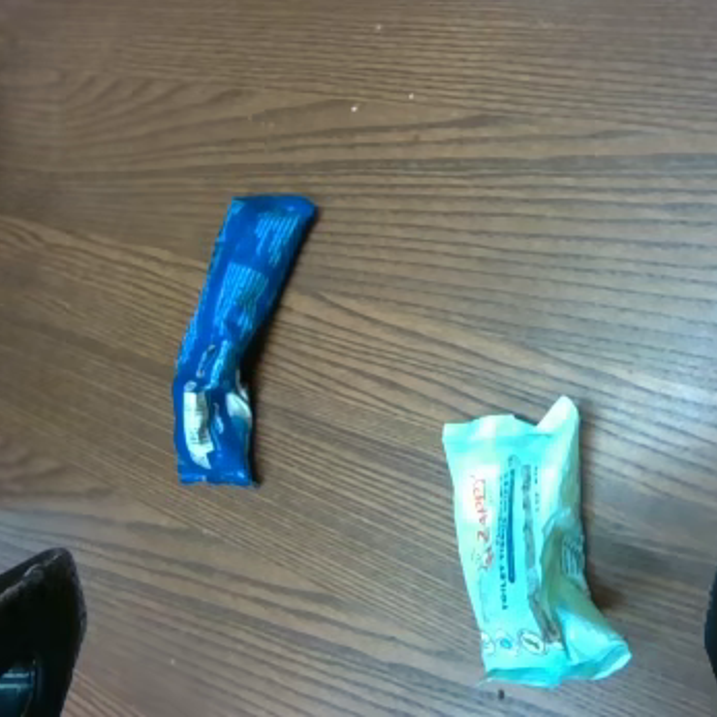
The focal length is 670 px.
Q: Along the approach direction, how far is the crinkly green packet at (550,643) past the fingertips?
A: 13.3 cm.
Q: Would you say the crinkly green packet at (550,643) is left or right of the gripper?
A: Right.
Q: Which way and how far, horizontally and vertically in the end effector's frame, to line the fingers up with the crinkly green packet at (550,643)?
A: 6.7 cm right / 16.2 cm down.
